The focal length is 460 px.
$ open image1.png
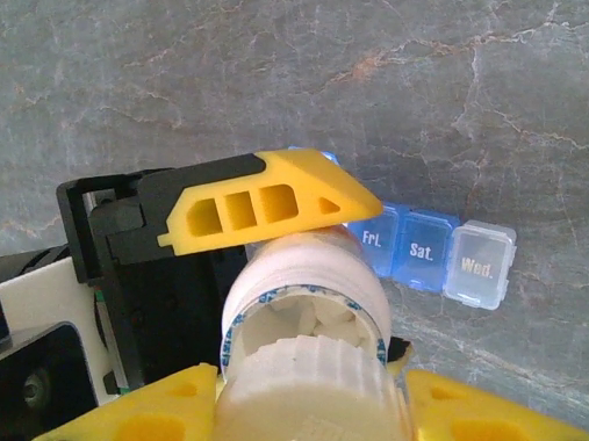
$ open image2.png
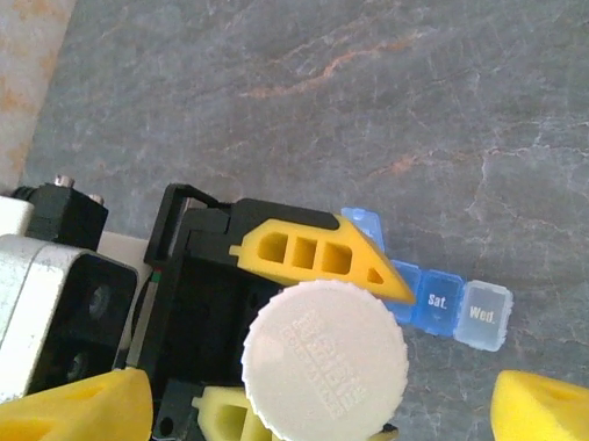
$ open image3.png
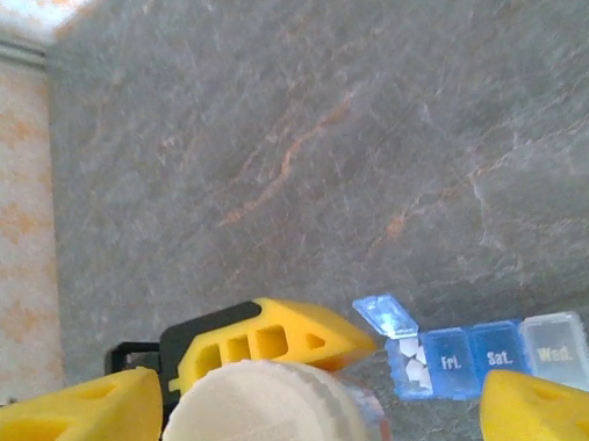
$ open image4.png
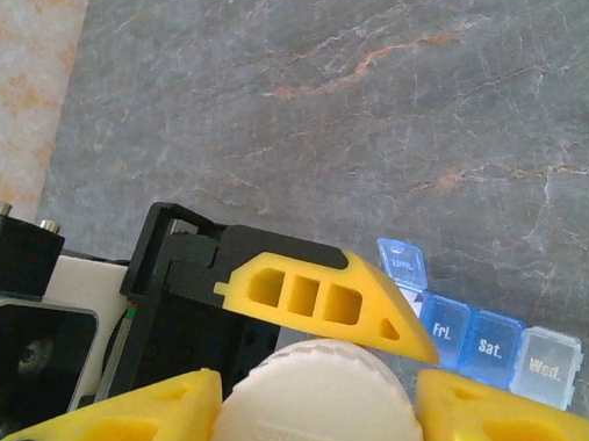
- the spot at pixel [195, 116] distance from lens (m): 0.455
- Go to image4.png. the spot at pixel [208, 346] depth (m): 0.162
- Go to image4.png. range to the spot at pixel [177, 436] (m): 0.068
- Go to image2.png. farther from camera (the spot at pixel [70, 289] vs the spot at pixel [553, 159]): spot at pixel [553, 159]
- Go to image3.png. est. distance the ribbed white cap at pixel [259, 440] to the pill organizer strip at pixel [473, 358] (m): 0.197
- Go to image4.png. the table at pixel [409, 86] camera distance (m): 0.316
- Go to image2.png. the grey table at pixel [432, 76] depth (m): 0.338
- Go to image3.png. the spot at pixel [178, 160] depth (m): 0.477
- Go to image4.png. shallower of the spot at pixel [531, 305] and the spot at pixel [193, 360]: spot at pixel [193, 360]
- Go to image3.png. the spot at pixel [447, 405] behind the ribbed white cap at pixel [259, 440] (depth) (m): 0.192
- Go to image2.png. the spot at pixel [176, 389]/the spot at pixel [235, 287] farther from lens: spot at pixel [235, 287]
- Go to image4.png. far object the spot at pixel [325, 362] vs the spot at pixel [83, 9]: spot at pixel [83, 9]
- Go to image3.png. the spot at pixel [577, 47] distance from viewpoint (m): 0.239
